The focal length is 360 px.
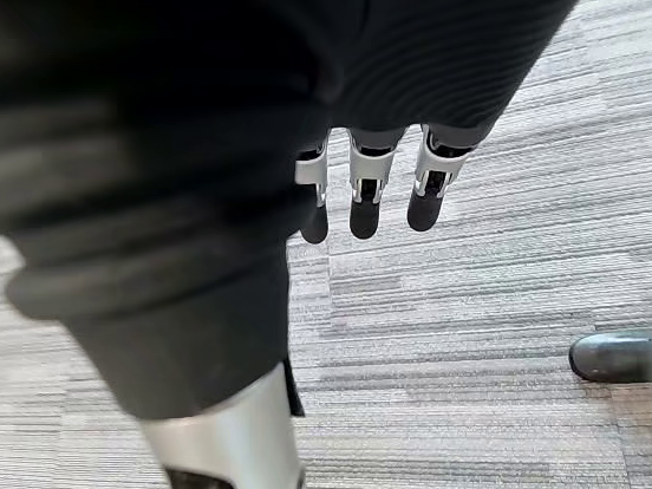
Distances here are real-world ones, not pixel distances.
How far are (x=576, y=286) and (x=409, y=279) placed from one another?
0.763ft

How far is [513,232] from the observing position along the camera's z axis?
0.54 m

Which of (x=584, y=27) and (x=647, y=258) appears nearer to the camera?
(x=647, y=258)

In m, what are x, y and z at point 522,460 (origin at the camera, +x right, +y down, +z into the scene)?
(0.262, 0.287, 0.454)

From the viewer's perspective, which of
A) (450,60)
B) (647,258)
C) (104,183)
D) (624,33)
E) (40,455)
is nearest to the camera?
(104,183)

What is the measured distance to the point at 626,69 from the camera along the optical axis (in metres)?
0.56

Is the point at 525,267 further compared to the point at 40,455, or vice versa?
the point at 40,455

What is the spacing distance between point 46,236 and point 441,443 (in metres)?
0.56

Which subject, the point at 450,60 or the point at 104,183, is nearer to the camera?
the point at 104,183

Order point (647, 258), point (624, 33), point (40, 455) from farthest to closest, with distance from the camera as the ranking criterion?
point (40, 455)
point (624, 33)
point (647, 258)

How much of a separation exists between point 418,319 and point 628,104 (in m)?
0.46

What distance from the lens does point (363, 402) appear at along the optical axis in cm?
53.3

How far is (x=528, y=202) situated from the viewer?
0.54 m

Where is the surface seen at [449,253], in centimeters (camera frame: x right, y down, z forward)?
(19.6, 1.4, 55.8)

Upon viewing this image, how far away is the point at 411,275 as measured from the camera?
1.853ft

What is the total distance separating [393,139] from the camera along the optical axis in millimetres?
134

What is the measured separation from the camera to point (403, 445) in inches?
19.67

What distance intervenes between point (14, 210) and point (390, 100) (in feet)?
0.24

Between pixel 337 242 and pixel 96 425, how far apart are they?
57.3 cm

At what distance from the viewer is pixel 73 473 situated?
2.149ft

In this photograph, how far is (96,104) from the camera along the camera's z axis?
1.64 inches

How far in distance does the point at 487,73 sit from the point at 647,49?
72.2 cm

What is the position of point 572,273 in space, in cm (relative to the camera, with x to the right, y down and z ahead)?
(35.2, 4.2, 49.9)
